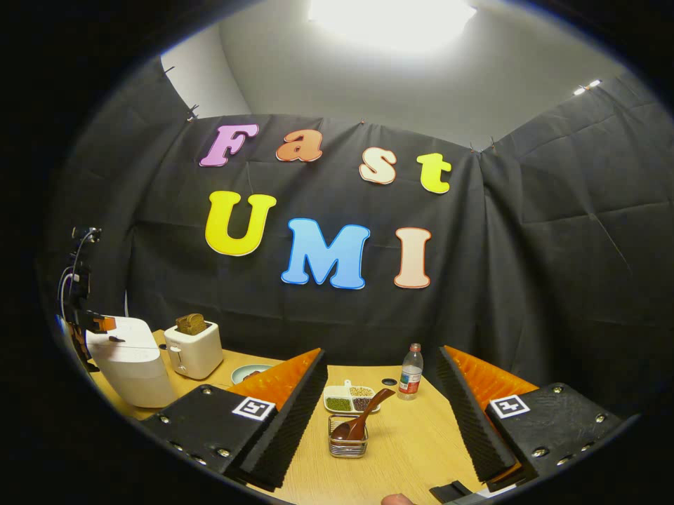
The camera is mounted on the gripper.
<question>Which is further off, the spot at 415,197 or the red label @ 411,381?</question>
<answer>the spot at 415,197</answer>
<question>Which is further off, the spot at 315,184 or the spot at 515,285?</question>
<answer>the spot at 315,184</answer>
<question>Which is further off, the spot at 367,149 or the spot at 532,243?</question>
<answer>the spot at 367,149</answer>
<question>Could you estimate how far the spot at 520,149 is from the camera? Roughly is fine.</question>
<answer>roughly 77 cm</answer>
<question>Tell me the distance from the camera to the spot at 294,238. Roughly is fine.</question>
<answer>roughly 95 cm</answer>
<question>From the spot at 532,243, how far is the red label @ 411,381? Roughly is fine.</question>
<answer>roughly 75 cm</answer>
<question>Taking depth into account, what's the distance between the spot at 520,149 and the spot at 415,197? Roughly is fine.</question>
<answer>roughly 70 cm</answer>
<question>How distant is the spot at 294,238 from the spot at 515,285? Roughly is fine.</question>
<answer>roughly 96 cm</answer>
